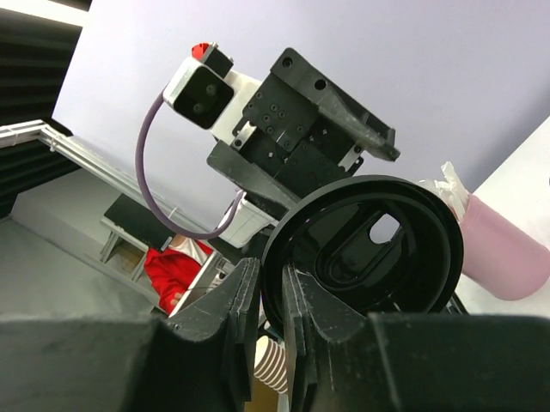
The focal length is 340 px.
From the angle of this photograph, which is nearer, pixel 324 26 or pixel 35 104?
pixel 324 26

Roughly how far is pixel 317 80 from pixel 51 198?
16.174ft

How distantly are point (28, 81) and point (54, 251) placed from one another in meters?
2.085

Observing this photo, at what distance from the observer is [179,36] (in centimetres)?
75.8

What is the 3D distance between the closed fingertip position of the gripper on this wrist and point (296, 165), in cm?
12.9

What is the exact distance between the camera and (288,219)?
0.416 feet

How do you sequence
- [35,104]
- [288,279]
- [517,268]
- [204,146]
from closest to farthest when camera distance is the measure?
[288,279], [517,268], [204,146], [35,104]

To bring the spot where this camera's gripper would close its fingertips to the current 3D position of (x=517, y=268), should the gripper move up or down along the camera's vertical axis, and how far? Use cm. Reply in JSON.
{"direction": "down", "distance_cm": 7.1}

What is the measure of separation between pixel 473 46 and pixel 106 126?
866mm

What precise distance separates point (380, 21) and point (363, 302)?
68.9 cm

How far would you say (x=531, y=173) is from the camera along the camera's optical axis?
0.624 meters

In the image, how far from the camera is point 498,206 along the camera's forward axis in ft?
2.143

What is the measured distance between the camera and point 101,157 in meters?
0.912

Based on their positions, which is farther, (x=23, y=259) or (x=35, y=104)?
(x=23, y=259)

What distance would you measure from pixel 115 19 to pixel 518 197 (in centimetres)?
92.7

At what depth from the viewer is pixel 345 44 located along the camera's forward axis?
0.704 meters

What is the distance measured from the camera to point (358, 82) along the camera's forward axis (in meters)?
0.728

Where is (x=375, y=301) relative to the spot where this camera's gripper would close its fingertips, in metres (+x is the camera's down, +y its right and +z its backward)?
(0.027, 0.051, -0.011)

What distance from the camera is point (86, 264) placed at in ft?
13.798

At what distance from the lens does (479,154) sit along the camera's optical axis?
743 millimetres

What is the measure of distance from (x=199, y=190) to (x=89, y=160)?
0.998 feet

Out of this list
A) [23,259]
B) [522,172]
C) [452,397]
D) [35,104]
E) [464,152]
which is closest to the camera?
[452,397]

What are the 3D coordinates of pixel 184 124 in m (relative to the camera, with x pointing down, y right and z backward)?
(-0.204, -0.224, -0.852)

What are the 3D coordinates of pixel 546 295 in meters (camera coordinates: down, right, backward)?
(0.126, 0.379, -0.465)

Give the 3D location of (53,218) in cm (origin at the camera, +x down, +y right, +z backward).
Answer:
(16.7, -270.7, -412.9)

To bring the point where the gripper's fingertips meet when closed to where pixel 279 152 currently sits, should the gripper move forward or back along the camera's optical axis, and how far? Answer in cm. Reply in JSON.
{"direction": "forward", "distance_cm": 12.4}
